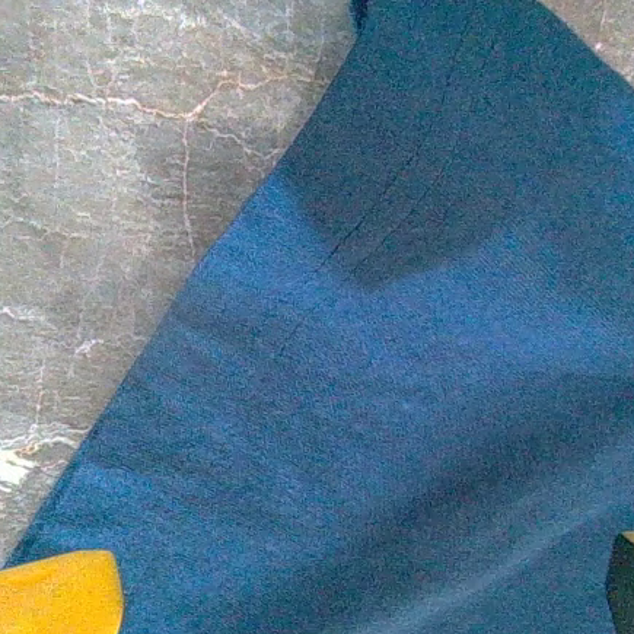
what's the forward distance to the navy cloth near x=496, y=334 from the fingertips along the gripper's axis
Reply in plain English.
I'd say 2 inches.

need to line the fingers up with the navy cloth, which way, left or right? Reply in plain English.
My answer: right.

Camera frame question: should the TCP go up or down to point at the navy cloth? Reply in plain English.
That's a move up.

